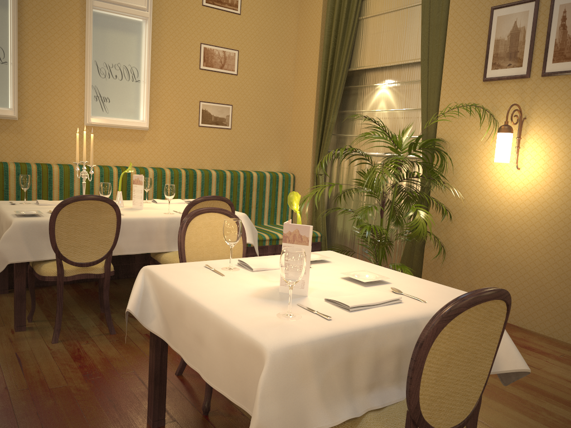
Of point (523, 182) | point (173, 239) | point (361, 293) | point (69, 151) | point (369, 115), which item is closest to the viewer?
point (361, 293)

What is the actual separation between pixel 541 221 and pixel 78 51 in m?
4.54

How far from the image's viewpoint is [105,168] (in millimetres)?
5098

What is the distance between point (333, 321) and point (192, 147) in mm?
4483

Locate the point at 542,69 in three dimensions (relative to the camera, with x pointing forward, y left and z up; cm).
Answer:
(386, -200, 113)

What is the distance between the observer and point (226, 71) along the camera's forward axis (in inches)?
232

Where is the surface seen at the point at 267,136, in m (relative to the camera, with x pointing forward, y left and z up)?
(6.37, 0.23, 1.00)

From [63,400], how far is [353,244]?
3.97 m

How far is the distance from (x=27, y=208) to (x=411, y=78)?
385cm

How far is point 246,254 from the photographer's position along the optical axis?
215 inches

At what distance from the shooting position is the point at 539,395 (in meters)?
2.86

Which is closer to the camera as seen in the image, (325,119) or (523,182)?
(523,182)

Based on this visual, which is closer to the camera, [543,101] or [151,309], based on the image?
[151,309]

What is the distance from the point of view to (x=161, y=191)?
5.46 meters

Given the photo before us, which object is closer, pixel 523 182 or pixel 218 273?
pixel 218 273

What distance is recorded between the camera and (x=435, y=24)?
4692mm

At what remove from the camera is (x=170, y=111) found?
5577mm

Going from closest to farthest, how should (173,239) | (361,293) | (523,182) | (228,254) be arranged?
(361,293), (228,254), (173,239), (523,182)

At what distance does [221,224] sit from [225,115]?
3378mm

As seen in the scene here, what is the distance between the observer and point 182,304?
1.83 meters

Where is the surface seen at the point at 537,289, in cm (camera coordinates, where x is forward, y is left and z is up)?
(393, -201, -60)

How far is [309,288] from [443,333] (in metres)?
0.73

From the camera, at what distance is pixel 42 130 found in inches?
191
